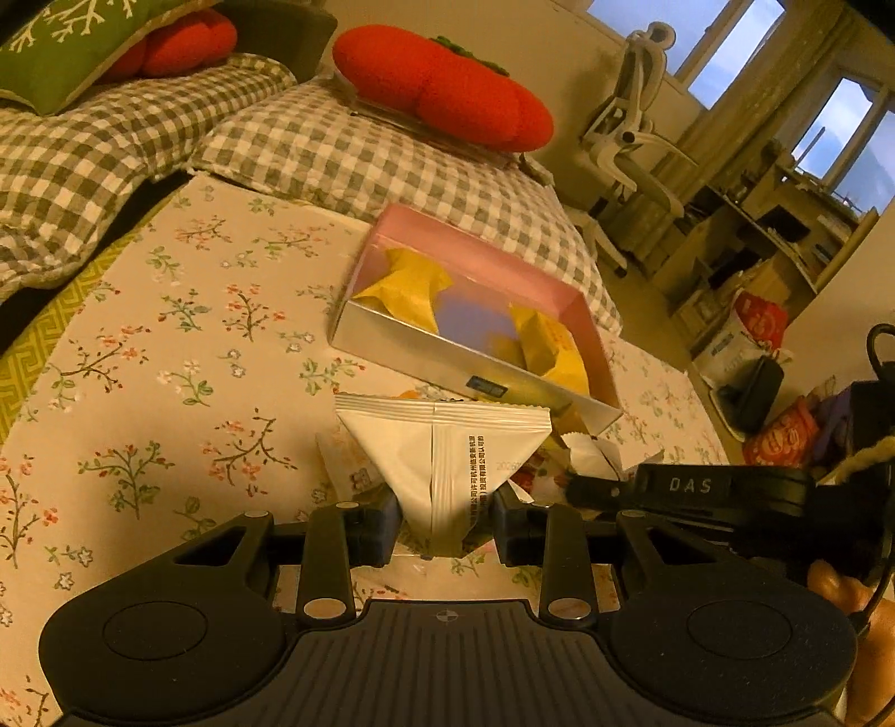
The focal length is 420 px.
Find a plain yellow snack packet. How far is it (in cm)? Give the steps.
Pixel: (548, 344)
Edge pixels: (524, 358), (574, 343)
Size in the image = √((574 − 524)² + (358 − 343)²) = 52 px
Actual size ≈ 4.8 cm
Distance from the camera = focal length × actual size / size in the image = 420 × 4.8 / 52 = 38.8 cm
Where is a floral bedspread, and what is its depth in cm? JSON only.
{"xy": [178, 405], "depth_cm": 21.1}
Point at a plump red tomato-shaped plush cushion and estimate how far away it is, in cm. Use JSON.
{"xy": [399, 69], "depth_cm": 41.3}
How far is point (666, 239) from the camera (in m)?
2.060
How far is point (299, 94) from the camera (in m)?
0.460
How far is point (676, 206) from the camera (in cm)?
146.4
